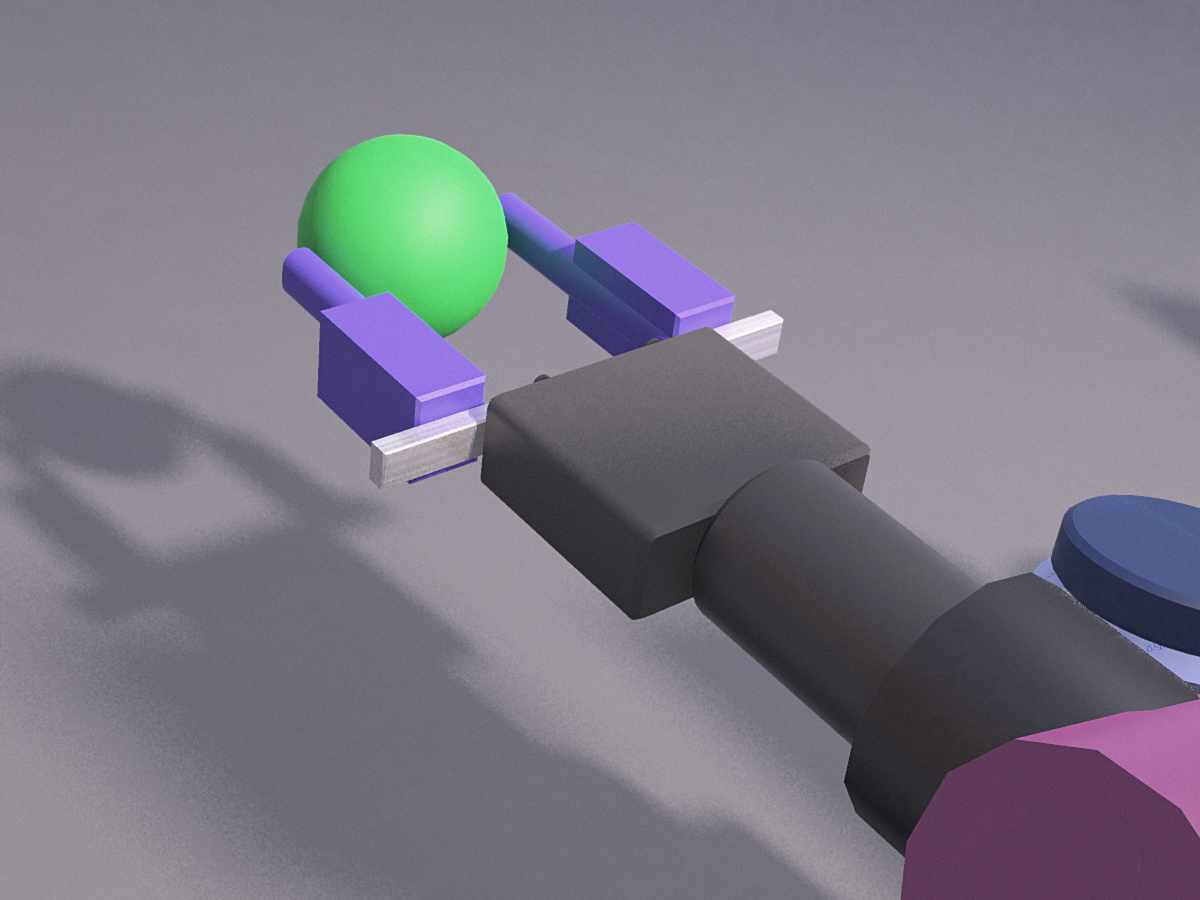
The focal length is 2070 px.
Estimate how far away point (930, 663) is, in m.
0.403
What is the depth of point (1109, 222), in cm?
131.1
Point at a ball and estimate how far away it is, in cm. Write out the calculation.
Pixel: (409, 227)
Opposite edges: (326, 167), (498, 282)
Size in pixels = sqrt((498 - 326)^2 + (282 - 167)^2) = 207 px
Actual size ≈ 5.4 cm
Depth = focal length * actual size / size in pixels = 2070 * 5.4 / 207 = 54.0 cm
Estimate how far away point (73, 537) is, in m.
0.633
